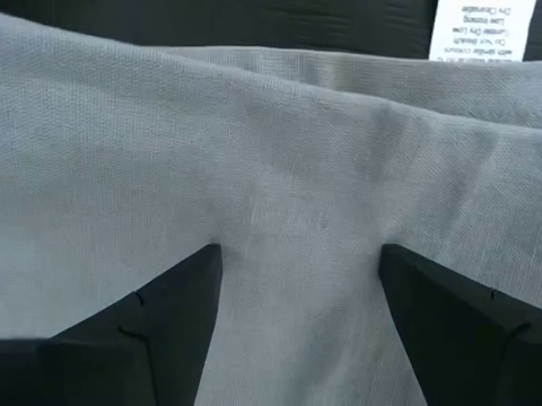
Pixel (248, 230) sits 4.3 inches from the camera.
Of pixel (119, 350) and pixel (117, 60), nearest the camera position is pixel (119, 350).
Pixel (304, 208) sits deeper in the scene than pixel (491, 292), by 1.4 inches.
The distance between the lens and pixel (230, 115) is 4.1 inches.
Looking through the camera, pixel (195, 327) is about 3.2 inches away.
